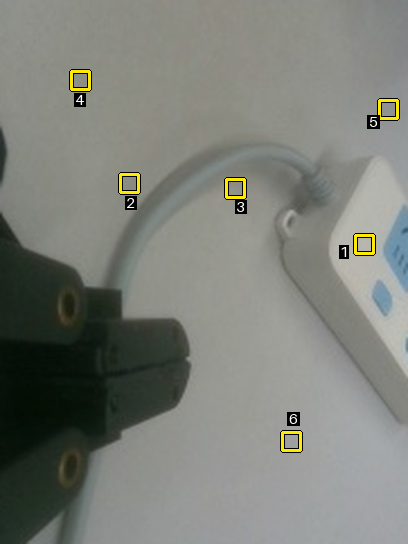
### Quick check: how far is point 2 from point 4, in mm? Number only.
39

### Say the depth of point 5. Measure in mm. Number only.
308

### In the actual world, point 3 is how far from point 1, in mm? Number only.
67

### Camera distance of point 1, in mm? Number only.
235

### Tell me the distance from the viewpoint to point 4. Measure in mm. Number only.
177

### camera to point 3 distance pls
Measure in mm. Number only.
224

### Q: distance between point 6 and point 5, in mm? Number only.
205

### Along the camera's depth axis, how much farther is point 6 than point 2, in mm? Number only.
55

